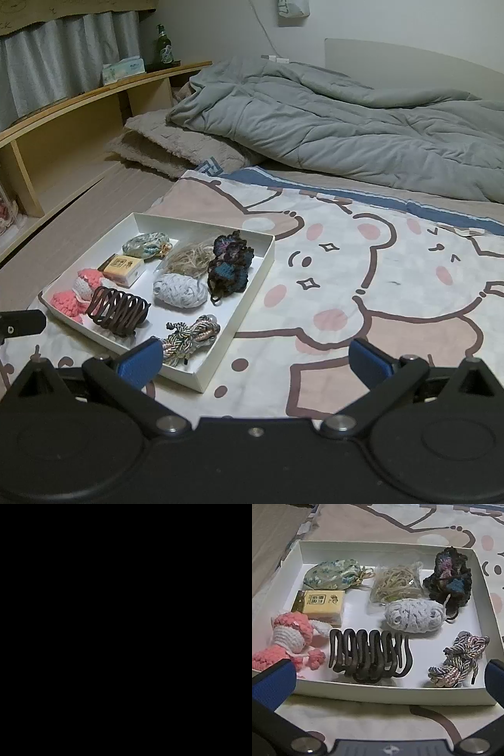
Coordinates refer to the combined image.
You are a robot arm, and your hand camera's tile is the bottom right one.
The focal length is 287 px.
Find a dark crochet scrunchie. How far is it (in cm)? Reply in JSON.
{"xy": [450, 578], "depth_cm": 41.6}
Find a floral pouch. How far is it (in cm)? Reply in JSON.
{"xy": [333, 574], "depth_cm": 43.5}
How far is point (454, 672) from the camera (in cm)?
31.6
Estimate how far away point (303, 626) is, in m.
0.348
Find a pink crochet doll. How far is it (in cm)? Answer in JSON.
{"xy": [287, 637], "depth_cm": 33.6}
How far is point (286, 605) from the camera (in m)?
0.433
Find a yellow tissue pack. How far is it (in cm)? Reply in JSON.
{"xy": [320, 602], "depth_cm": 40.0}
